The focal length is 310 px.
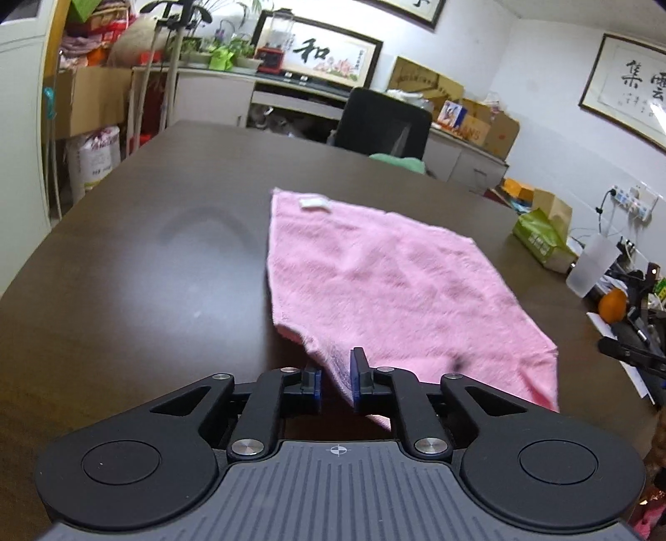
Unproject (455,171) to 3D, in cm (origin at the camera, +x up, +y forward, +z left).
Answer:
(68.3, 175.4, -70.7)

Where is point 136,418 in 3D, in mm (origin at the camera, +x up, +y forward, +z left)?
(-35, 61, 52)

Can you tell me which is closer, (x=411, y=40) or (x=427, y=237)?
(x=427, y=237)

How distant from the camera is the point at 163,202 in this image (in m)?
0.295

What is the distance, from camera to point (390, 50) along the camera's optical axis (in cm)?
169.9

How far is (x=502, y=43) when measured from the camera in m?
1.662

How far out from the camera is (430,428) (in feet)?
0.211

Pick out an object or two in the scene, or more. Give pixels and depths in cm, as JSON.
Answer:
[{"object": "bench", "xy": [125, 291], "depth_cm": 19.2}]

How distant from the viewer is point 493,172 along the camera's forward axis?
1789mm

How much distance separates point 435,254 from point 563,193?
1598 mm

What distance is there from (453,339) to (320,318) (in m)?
0.118

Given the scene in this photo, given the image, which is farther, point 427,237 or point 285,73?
point 285,73

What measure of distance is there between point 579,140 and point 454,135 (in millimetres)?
779

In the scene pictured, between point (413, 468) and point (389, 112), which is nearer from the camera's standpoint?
point (413, 468)

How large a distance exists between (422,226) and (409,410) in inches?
14.23

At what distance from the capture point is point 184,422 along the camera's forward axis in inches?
2.48

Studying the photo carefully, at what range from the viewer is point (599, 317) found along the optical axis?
1.502 feet

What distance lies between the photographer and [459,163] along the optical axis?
5.653 ft
